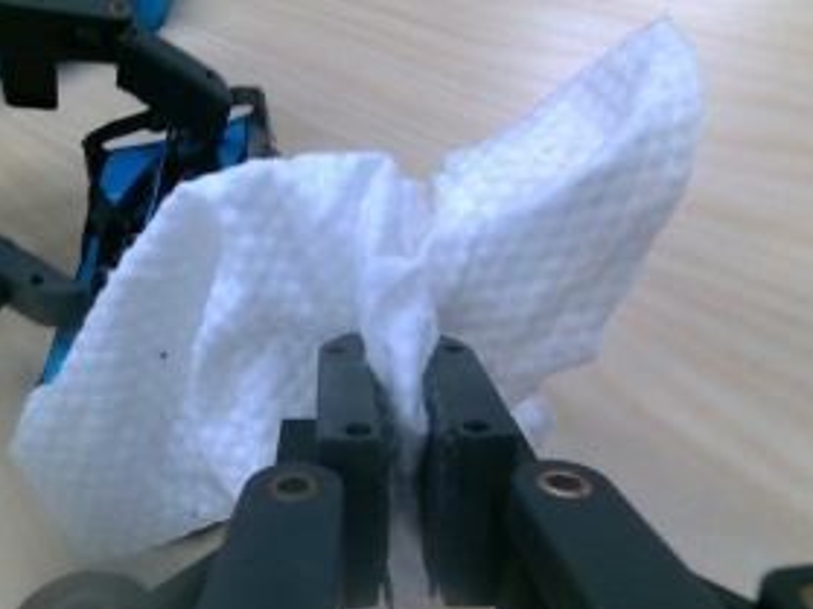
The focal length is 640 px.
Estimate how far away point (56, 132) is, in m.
0.305
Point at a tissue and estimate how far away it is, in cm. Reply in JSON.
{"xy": [301, 249], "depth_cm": 8.8}
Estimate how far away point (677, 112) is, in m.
0.088
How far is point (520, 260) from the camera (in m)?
0.090
